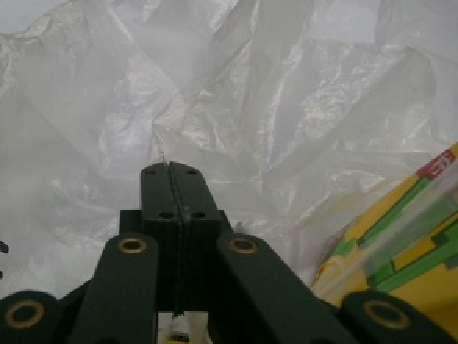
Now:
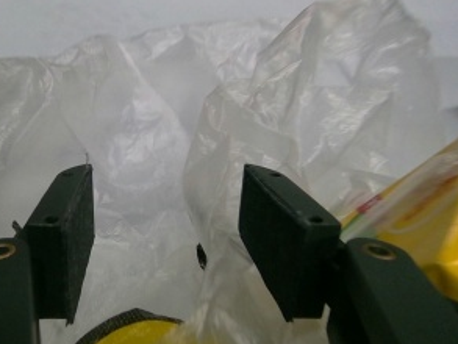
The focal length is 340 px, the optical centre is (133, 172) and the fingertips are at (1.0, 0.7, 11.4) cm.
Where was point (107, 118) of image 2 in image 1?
[94, 96]
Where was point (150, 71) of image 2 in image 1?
[144, 35]
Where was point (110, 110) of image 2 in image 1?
[97, 87]
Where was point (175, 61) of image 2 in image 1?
[172, 20]
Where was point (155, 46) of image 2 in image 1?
[146, 3]
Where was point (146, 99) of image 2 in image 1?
[141, 70]
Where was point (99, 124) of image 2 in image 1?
[84, 105]
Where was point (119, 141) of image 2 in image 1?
[112, 123]
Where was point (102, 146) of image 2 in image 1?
[90, 131]
